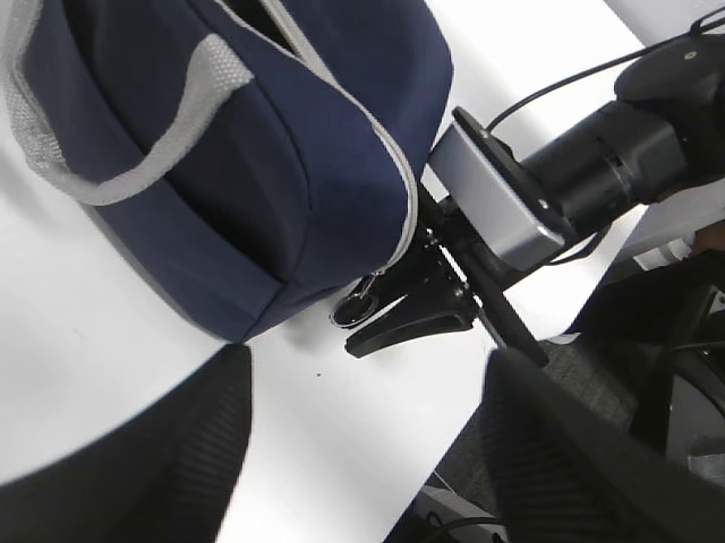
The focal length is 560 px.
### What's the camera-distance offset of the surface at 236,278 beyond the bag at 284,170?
7.7 cm

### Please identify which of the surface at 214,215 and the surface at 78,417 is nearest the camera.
The surface at 214,215

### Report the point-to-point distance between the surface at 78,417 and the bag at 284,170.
20.2 cm

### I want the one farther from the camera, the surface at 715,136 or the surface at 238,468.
The surface at 715,136

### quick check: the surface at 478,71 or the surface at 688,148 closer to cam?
The surface at 688,148

